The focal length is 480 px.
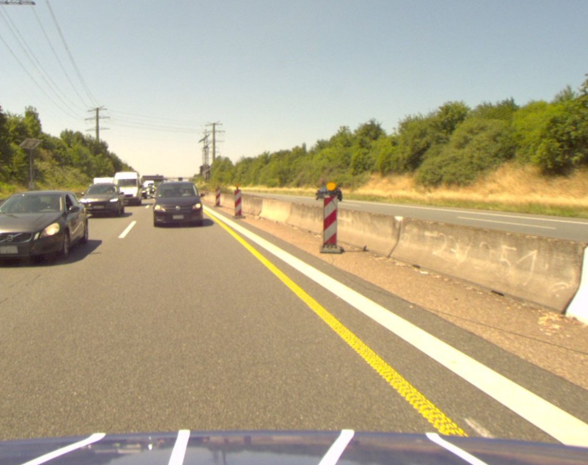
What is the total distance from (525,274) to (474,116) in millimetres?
51887

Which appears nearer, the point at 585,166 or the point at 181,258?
the point at 181,258

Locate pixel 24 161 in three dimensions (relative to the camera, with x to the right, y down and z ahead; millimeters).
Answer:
(-29653, -7577, 47361)

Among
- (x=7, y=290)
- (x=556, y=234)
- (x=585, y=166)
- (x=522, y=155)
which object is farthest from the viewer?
(x=522, y=155)

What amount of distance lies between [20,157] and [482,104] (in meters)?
48.0

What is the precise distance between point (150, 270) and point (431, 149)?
51.6 metres

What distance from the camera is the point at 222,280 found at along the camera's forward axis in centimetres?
822

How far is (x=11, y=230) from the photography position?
834cm

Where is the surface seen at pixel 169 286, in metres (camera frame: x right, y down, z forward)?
(-2.08, 0.87, 7.64)

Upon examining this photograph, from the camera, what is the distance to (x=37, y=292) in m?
6.95

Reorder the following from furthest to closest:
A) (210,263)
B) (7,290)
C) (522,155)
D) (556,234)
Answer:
(522,155) > (556,234) > (210,263) > (7,290)

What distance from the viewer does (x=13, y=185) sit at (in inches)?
1508

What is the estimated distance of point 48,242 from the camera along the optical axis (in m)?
8.70

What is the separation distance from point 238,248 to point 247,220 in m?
8.02

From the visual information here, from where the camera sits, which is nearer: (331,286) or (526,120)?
(331,286)

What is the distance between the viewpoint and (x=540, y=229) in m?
20.3

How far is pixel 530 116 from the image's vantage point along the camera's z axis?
44320mm

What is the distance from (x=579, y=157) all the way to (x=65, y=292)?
3766 cm

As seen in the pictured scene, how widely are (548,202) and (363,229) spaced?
23909 mm

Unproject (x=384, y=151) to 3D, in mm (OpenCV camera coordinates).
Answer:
(10437, -10395, 64973)

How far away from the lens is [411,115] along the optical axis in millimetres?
66209

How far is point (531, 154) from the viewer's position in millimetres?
42656

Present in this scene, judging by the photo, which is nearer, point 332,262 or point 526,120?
point 332,262
